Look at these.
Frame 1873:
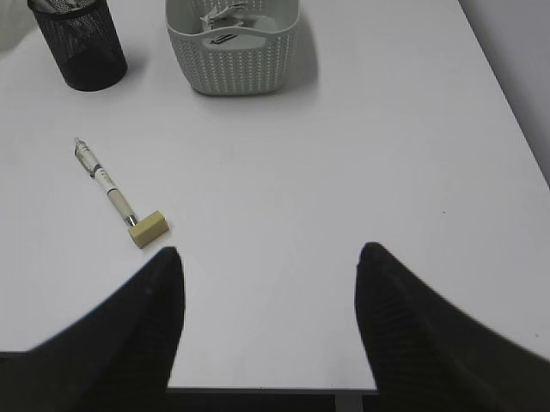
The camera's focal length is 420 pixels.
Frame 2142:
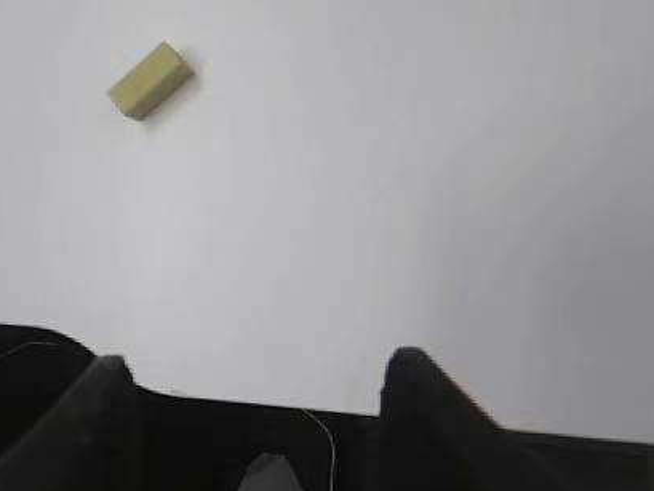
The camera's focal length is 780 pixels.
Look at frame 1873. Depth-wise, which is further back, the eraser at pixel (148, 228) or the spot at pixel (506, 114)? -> The spot at pixel (506, 114), I'd say.
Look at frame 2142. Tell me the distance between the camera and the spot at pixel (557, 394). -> 31.5 centimeters or so.
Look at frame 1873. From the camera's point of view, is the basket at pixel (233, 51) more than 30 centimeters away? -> Yes
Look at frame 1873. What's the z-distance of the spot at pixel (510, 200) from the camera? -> Around 41.2 centimeters.
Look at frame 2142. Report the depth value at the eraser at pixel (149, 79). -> It's 29.9 centimeters away.
